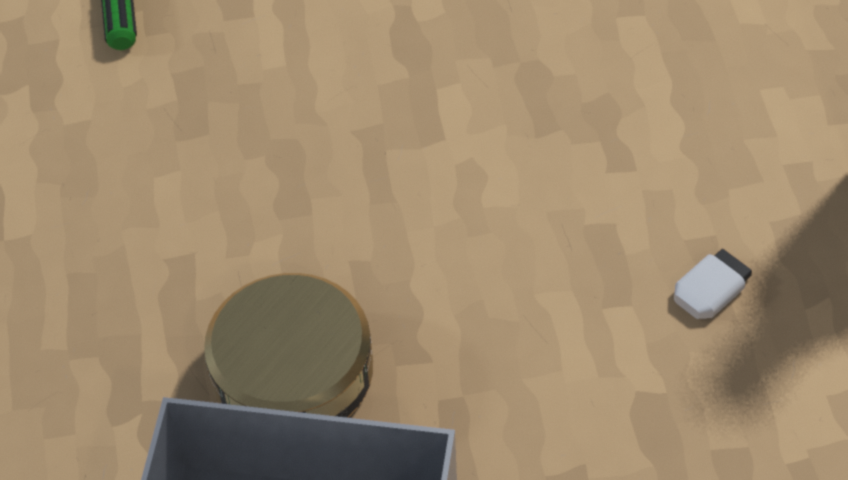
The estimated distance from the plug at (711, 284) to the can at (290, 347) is 22.6 centimeters.
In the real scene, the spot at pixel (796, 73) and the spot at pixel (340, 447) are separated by 37.3 centimeters, point to point.
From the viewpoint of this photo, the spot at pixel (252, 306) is 95.4 centimeters away.
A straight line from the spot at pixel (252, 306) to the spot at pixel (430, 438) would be 13.5 centimeters long.
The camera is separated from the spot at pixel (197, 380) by 97.0 centimeters.
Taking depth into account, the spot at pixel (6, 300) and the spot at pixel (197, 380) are 12.0 centimeters apart.
